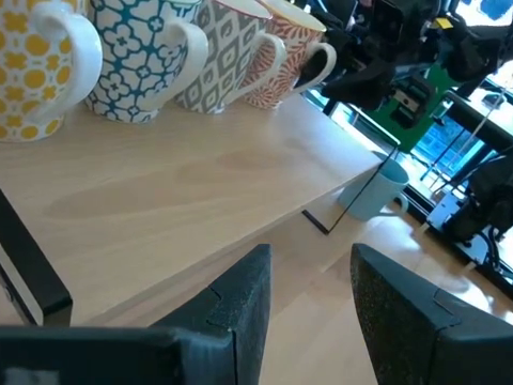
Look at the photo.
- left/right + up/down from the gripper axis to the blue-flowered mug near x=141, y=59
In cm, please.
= left: 10.7 and up: 6.3
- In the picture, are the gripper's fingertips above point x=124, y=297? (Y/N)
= Y
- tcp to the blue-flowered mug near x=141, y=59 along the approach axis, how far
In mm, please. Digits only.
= 165
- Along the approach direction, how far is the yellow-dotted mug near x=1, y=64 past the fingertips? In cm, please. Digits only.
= 9.3
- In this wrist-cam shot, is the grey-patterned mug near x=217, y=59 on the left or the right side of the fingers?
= left
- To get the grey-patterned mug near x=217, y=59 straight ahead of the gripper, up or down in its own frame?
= up
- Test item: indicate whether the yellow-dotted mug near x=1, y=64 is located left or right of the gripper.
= left
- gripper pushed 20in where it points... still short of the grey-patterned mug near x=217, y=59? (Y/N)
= N
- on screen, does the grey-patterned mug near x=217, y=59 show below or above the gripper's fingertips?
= above
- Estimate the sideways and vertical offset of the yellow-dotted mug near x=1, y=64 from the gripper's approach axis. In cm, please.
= left: 15.4 and up: 5.9
